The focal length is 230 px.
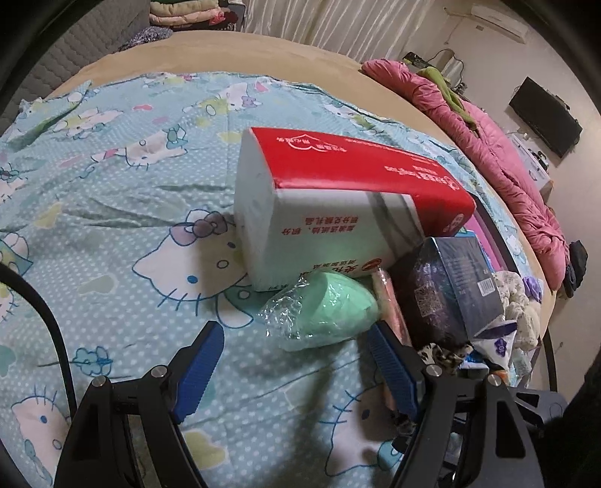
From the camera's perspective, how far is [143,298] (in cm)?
11.8

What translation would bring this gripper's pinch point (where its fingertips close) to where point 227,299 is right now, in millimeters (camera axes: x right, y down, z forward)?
(-44, -12, 9)

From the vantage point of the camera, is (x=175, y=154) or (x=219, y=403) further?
(x=175, y=154)

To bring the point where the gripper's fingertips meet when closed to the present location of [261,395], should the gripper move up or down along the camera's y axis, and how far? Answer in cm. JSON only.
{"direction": "down", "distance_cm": 4.2}

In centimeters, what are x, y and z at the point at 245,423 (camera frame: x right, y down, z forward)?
(-3.0, 9.1, 10.5)

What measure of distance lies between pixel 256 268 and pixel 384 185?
3.28 inches

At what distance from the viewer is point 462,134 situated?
0.617 metres

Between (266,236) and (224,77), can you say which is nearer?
(266,236)

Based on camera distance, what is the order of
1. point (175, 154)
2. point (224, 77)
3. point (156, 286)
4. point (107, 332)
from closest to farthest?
1. point (107, 332)
2. point (156, 286)
3. point (175, 154)
4. point (224, 77)

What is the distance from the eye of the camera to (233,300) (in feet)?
0.461

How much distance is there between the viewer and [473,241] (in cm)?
15.4

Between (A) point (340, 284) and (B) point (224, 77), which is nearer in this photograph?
(A) point (340, 284)

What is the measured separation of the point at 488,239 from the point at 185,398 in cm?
46.4

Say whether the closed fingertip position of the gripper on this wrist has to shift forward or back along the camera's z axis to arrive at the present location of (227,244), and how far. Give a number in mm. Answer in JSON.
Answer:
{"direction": "forward", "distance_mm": 31}

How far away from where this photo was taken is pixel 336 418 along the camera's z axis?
122 mm

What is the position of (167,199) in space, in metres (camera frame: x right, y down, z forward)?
(-0.104, -0.051, 0.158)

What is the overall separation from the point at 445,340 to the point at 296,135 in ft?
0.515

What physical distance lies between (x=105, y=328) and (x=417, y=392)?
158mm

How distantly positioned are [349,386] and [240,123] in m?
0.304

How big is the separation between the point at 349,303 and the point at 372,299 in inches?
0.82

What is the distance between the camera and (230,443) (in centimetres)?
9.5

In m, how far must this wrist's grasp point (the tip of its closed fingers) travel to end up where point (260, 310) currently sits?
0.027

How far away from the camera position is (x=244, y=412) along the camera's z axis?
4.24 inches

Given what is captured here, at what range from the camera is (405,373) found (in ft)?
0.240

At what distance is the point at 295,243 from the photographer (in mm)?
110

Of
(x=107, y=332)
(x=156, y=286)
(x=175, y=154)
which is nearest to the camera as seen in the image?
(x=107, y=332)

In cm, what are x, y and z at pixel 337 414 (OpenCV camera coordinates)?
(2.5, 9.8, 12.4)
